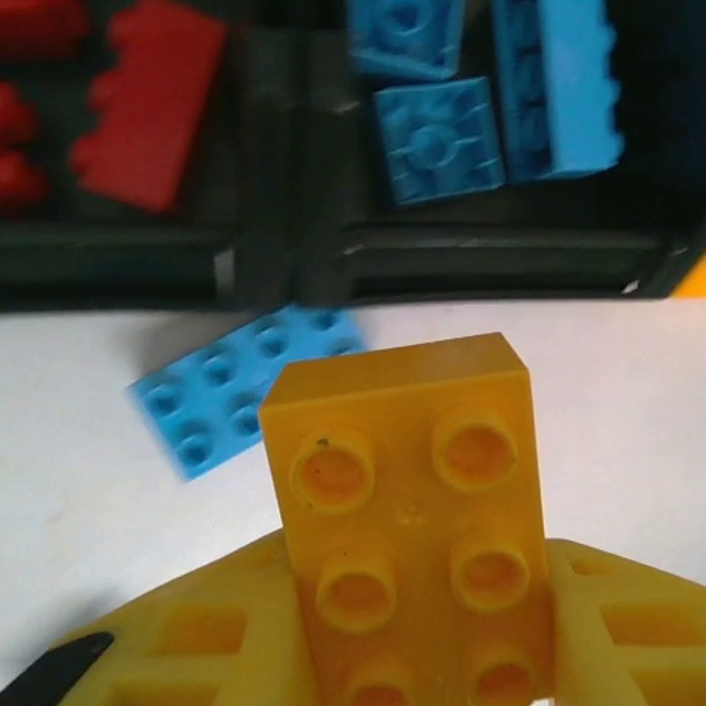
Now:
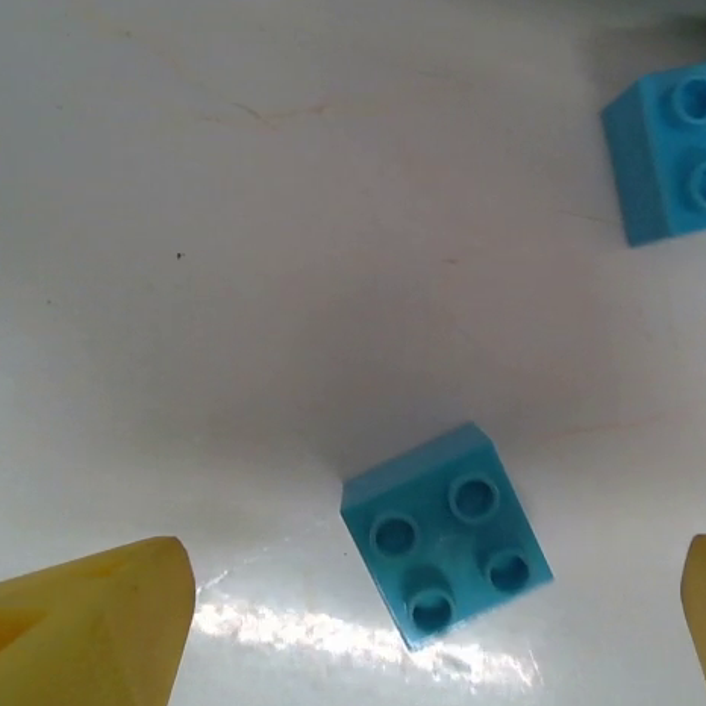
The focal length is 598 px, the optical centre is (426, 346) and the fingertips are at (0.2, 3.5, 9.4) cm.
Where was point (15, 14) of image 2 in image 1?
out of view
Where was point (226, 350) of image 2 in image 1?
out of view
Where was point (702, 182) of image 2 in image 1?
[188, 450]
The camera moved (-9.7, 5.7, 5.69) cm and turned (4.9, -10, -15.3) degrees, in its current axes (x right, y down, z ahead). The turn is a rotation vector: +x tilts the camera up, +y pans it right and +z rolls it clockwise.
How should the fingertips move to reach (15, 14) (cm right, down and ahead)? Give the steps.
In image 1: out of view, so can't triangulate
Depth ≈ 11.8 cm
Right of the camera = (x - centre x) × depth / focal length = (15 - 426) × 11.8 / 598 = -8.1 cm
Down from the camera = (y - centre y) × depth / focal length = (14 - 346) × 11.8 / 598 = -6.6 cm
From the fingertips = (right, down, depth) - fingertips = (-8.1, -6.6, 11.8) - (0.2, 3.5, 9.4) = (-8.3, -10.1, 2.4) cm
Between the fingers? no
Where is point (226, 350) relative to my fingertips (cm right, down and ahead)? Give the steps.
In image 1: out of view, so can't triangulate
Depth ≈ 12.5 cm
Right of the camera = (x - centre x) × depth / focal length = (226 - 426) × 12.5 / 598 = -4.2 cm
Down from the camera = (y - centre y) × depth / focal length = (350 - 346) × 12.5 / 598 = 0.1 cm
From the fingertips = (right, down, depth) - fingertips = (-4.2, 0.1, 12.5) - (0.2, 3.5, 9.4) = (-4.4, -3.4, 3.1) cm
Between the fingers? no
